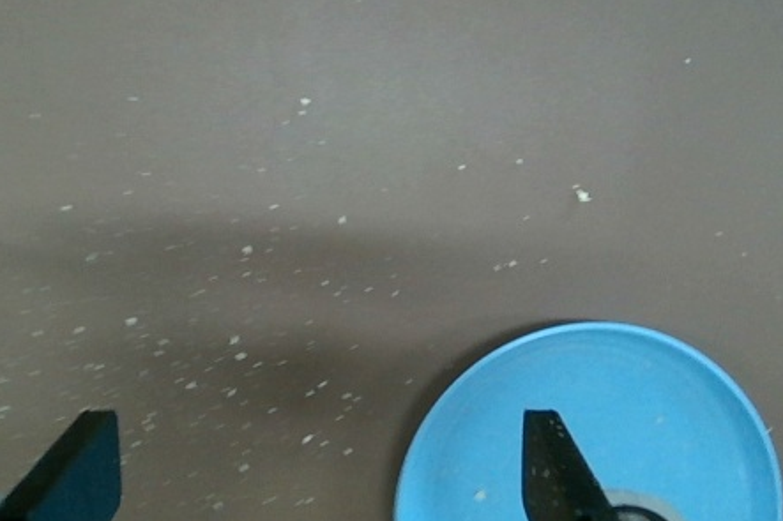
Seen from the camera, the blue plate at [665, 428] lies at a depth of 362 millimetres.
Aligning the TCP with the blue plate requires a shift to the right.
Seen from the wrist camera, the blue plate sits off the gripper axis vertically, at 94 millimetres down.
